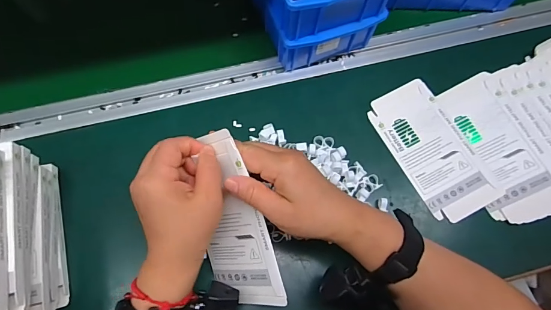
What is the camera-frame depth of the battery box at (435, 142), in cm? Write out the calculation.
Opposite edges: (389, 92), (474, 213)
Actual span across the view ≈ 18.1 cm
Apparent span = sqrt((474 - 389)^2 + (213 - 92)^2) = 148 px
Focal length ≈ 350 px
Distance from the camera = focal length * actual span / apparent span = 350 * 18.1 / 148 = 42.8 cm
